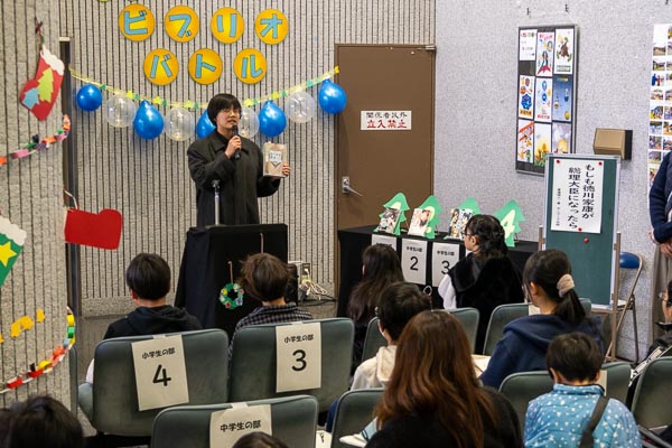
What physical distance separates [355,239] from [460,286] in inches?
83.3

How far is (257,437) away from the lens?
7.25 ft

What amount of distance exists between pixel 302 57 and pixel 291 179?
3.52 feet

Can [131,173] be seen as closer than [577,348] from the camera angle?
No

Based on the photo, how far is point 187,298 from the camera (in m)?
6.49

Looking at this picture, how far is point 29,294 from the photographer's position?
325 cm

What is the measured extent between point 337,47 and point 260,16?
76cm

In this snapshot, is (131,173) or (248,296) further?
(131,173)

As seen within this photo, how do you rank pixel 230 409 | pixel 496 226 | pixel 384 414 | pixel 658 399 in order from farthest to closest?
pixel 496 226 > pixel 658 399 > pixel 230 409 > pixel 384 414

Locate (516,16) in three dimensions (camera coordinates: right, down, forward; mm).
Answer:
(1471, -1690, 8602)

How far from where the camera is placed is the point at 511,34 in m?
8.70

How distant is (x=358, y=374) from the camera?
405 centimetres

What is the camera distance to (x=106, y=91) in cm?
853

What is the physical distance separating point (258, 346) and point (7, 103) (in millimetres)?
1834

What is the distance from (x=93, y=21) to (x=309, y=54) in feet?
6.27

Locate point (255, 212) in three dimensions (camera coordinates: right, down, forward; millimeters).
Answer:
(-528, -78, 6977)

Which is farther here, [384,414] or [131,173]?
[131,173]

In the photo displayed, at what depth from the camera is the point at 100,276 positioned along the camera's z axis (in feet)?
28.5

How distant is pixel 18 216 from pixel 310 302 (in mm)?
6275

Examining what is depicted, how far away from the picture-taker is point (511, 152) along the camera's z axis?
8.78 meters

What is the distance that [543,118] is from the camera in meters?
8.31

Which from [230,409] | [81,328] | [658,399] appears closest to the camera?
[230,409]

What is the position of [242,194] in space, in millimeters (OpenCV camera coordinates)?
(-610, -193, 6895)
